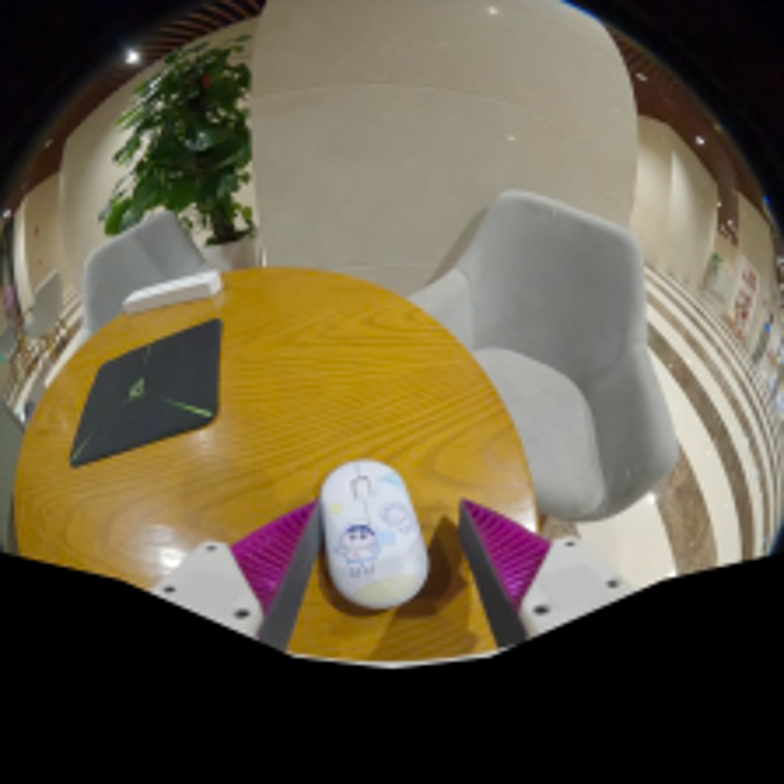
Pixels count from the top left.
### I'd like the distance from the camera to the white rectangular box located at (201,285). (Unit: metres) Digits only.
0.419

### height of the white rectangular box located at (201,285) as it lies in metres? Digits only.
0.031

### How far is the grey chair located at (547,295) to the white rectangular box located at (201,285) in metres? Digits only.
0.845

